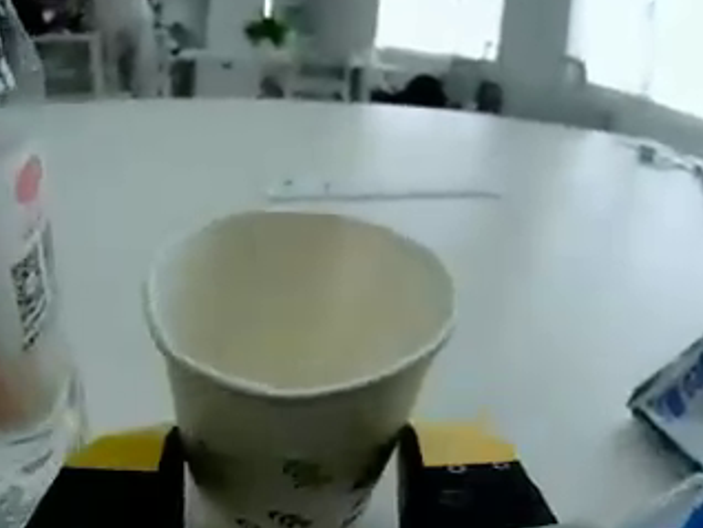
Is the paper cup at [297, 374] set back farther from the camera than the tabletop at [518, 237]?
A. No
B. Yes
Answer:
A. No
